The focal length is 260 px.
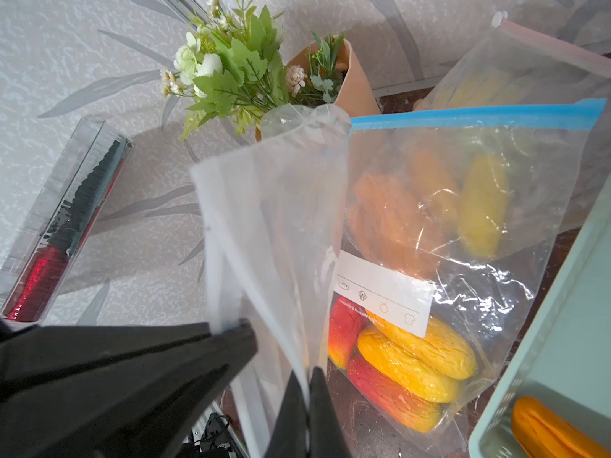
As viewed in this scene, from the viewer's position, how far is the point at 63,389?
7.6 cm

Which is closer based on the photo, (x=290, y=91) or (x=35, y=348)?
(x=35, y=348)

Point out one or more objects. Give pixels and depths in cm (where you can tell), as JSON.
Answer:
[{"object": "blue zipper strip", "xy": [463, 115], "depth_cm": 19.1}, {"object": "zip-top bag", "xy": [463, 190]}]

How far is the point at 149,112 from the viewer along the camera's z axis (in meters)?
0.57

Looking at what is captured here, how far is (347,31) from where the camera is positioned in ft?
1.57

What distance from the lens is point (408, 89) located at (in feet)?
1.68

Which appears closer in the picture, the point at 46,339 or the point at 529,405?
the point at 46,339

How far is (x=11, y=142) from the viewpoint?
448mm

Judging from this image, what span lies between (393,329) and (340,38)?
1.200 ft

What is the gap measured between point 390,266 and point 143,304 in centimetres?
62.6

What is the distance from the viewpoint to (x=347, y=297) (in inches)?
12.14

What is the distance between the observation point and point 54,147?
0.48 meters

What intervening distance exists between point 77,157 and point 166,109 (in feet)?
0.66

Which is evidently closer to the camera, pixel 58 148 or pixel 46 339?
pixel 46 339

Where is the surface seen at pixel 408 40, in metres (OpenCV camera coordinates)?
(0.179, -0.307, 0.450)

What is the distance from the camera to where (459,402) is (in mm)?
264

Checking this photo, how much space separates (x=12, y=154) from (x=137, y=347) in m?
0.60

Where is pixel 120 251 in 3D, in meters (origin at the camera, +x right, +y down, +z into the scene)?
(-0.421, 0.047, 0.583)
